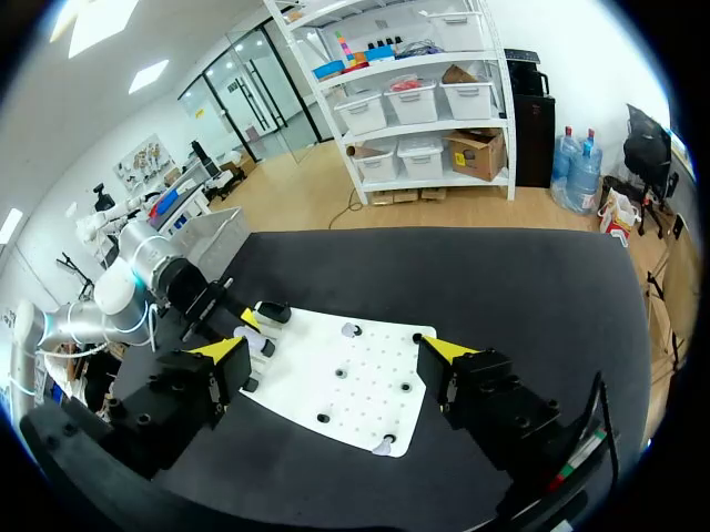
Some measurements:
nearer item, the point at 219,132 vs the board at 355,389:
board at 355,389
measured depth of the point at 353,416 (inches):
8.6
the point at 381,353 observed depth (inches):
10.3
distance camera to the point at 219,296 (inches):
12.9
